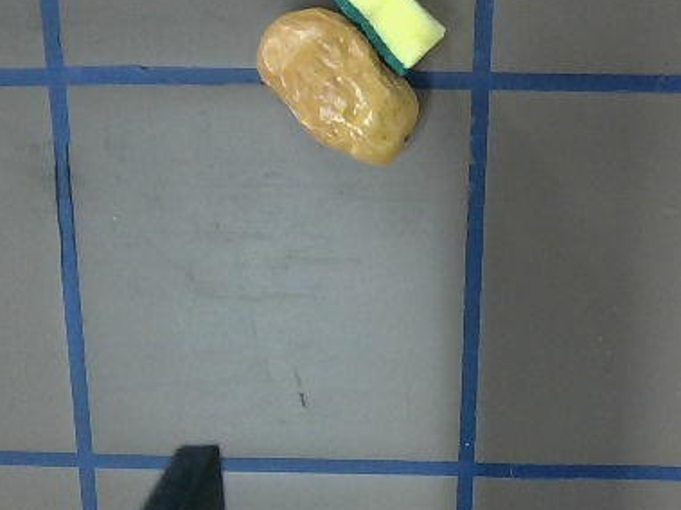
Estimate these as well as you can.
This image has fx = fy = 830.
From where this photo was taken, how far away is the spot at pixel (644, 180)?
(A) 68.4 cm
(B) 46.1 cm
B
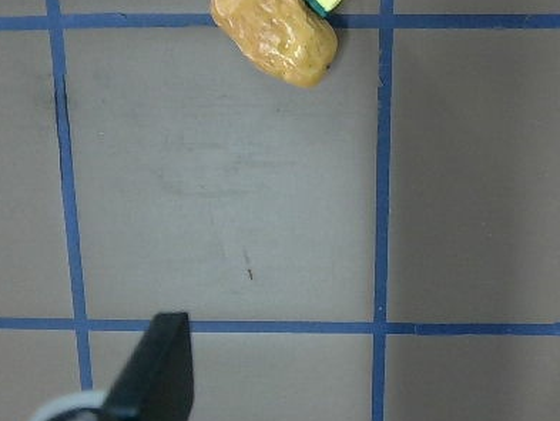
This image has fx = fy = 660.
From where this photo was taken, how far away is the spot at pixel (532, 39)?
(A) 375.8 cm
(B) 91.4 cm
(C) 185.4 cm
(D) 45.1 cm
D
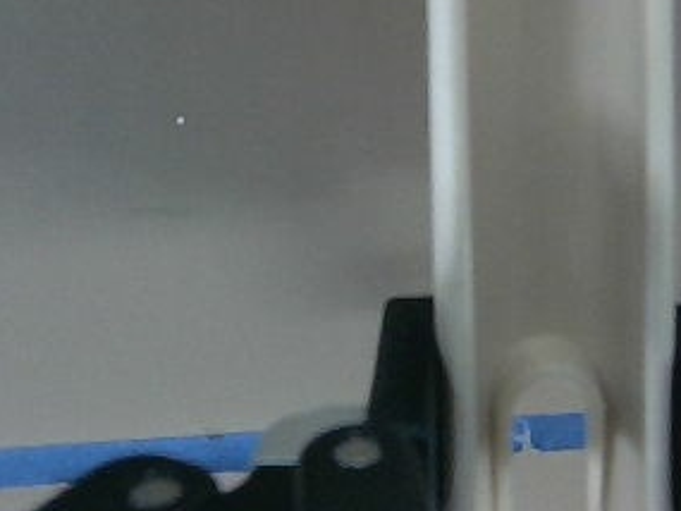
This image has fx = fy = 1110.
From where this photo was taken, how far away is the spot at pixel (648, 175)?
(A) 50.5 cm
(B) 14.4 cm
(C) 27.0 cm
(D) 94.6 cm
B
